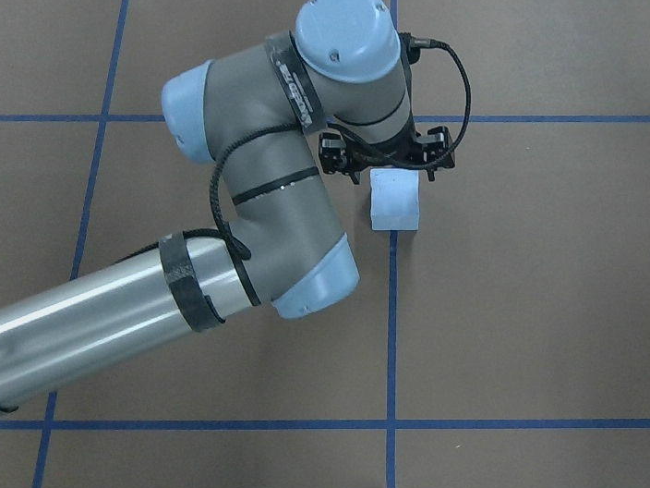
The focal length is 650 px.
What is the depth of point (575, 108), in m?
0.906
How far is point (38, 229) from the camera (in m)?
0.831
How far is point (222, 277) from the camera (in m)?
0.496
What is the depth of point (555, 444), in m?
0.753
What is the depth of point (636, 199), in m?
0.861
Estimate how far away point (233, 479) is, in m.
0.736
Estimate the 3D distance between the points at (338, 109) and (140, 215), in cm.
43.9
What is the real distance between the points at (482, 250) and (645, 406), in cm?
26.6
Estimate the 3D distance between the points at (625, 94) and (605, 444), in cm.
47.0
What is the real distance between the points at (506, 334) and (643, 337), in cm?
16.8
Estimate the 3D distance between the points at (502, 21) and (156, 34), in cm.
50.8
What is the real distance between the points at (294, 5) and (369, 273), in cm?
43.0
